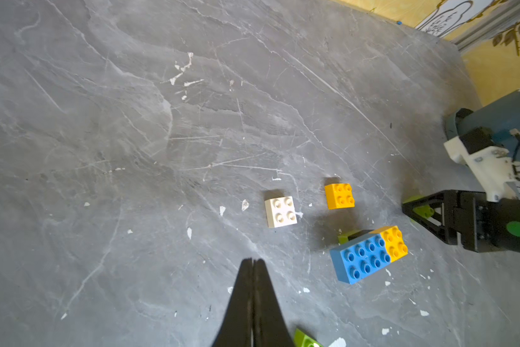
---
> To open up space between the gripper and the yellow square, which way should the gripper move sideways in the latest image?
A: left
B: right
A
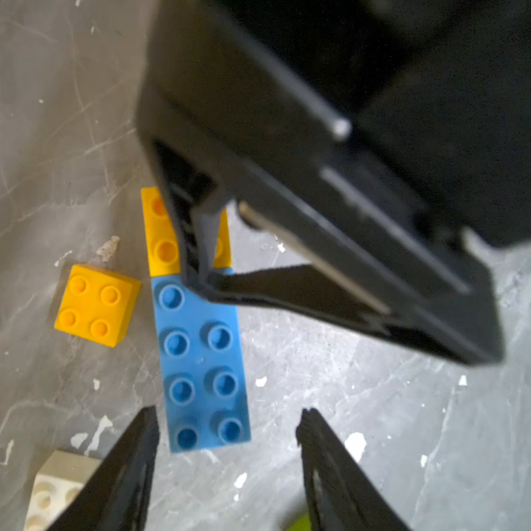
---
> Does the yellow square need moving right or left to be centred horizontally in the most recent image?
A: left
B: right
B
